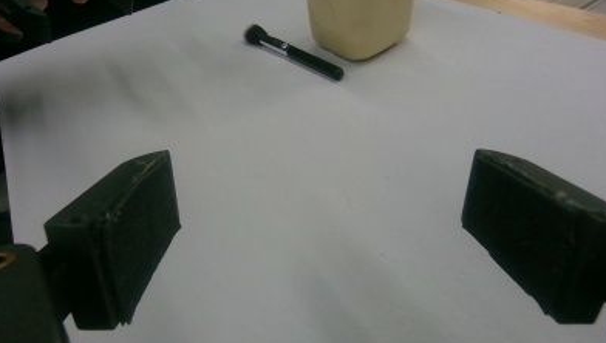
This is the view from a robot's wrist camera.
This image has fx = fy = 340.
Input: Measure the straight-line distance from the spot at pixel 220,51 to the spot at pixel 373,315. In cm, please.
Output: 33.7
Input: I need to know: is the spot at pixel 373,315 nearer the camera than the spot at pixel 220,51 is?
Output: Yes.
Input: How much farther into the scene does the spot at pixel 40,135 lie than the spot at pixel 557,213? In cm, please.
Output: 25.7
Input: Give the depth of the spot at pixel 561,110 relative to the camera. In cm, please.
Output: 25.8
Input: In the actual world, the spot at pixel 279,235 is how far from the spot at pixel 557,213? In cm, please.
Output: 16.1
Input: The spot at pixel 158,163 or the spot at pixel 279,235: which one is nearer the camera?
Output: spot at pixel 158,163
